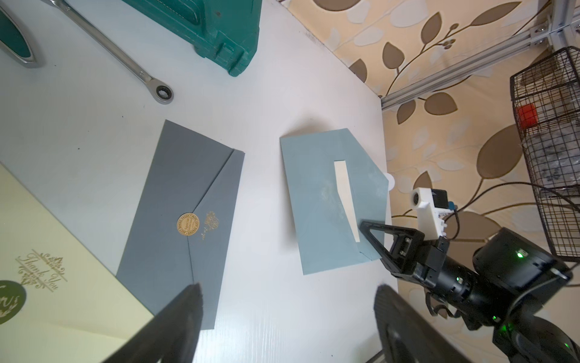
As viewed by the camera, the gripper fingers sit, relative to the round gold seal at (188,223), on the right.
To bring the envelope at (192,182) to the horizontal middle of the image, push it to the right.
